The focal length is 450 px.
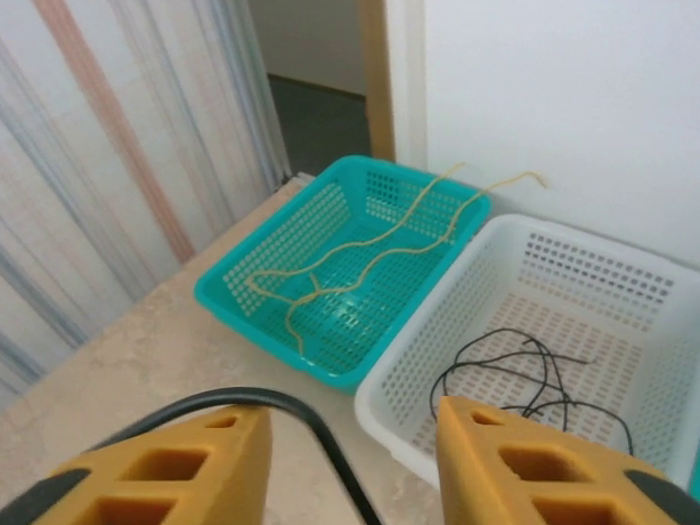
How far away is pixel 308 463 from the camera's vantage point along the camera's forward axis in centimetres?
50.4

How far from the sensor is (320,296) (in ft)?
2.184

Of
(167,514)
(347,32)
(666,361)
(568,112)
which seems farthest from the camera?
(347,32)

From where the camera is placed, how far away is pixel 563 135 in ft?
1.899

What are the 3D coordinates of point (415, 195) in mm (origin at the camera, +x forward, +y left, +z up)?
(693, -101, 103)

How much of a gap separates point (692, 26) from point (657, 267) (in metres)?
0.246

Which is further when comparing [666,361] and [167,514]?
[666,361]

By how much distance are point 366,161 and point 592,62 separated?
0.336 meters

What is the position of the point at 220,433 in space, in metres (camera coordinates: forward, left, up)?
(0.076, 0.022, -0.029)

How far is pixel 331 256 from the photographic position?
0.722 meters

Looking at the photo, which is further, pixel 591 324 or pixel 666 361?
pixel 591 324

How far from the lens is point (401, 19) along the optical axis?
632 millimetres

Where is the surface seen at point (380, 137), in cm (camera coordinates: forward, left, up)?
(80.0, -5.4, 22.4)

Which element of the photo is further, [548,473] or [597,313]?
[597,313]

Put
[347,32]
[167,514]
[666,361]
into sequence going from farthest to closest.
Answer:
[347,32] > [666,361] > [167,514]

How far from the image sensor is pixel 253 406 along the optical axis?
0.285 feet

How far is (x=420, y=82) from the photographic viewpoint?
2.234 feet

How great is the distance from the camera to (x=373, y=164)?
0.713m

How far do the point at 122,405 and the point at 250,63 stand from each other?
0.569 metres

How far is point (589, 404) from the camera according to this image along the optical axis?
0.489 m

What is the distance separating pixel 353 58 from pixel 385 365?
2.586 m

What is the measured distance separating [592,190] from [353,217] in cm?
36.3

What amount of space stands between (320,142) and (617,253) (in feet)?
7.230
